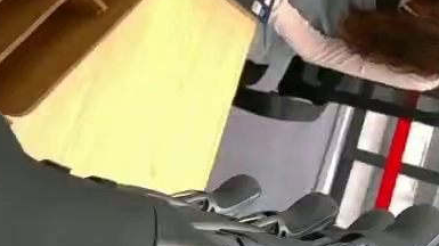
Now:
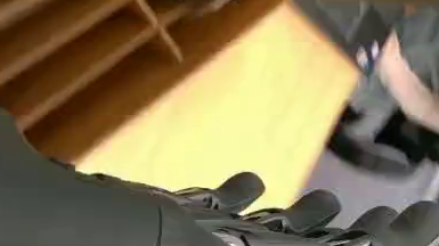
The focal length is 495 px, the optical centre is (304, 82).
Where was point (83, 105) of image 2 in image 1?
[21, 61]
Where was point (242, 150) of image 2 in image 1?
[162, 106]
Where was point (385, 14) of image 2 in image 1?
out of view
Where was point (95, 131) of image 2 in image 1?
[40, 79]
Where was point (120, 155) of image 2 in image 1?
[50, 121]
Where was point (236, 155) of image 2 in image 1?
[158, 111]
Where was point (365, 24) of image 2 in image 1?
out of view
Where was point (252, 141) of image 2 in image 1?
[170, 96]
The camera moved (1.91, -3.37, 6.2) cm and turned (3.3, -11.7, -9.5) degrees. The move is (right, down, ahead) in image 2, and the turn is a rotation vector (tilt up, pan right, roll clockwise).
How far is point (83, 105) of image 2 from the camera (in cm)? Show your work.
Same point in image 1: (21, 61)
Lens distortion: small
Corrected for the turn = (21, 61) rotated by (-3.3, 11.7, 9.5) degrees = (147, 56)
Parallax in x = 147 - 83 = 64 px
Pixels from centre = 147 - 304 = -157 px
Depth = (focal length * move right - pixels from centre * move ahead) / parallax = (495 * 1.91 - (-157) * 6.2) / 64 = (945.45 - (-973.4)) / 64 = 1918.85 / 64 = 30.0 cm
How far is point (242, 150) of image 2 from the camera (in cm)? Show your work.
Same point in image 1: (162, 106)
Lens distortion: small
Corrected for the turn = (162, 106) rotated by (-3.3, 11.7, 9.5) degrees = (262, 118)
Parallax in y = 118 - 150 = -32 px
Pixels from centre = 118 - 82 = 36 px
Depth = (focal length * move down - pixels from centre * move ahead) / parallax = (495 * (-3.37) - 36 * 6.2) / (-32) = (-1668.15 - 223.2) / (-32) = -1891.35 / (-32) = 59.1 cm
